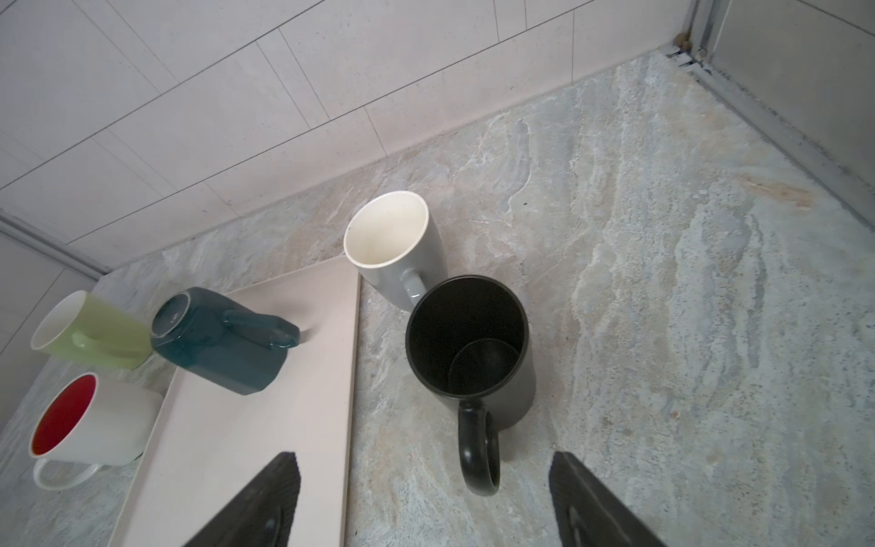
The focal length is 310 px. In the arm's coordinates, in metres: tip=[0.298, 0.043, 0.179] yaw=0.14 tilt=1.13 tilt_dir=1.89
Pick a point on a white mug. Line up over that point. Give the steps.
White mug: at (104, 426)
Spot straight below the gripper: (508, 504)
Error right in the picture ≈ -0.425 m
Error up in the picture ≈ 0.069 m
Picture right, in the arm's axes = (cos(yaw), sin(yaw)) = (cos(0.14), sin(0.14)) = (0.990, 0.140)
Picture up, in the arm's axes = (-sin(yaw), cos(yaw)) = (-0.140, 0.990)
Move = error right * picture right + error up * picture up = -0.425 * (0.990, 0.140) + 0.069 * (-0.140, 0.990) = (-0.430, 0.009) m
New position = tip + move = (0.298, 0.043) + (-0.430, 0.009) = (-0.132, 0.052) m
Distance to move = sqrt((-0.430)^2 + 0.009^2) = 0.430 m
Lined up before moving (within 0.02 m)? 0.430 >= 0.02, so no
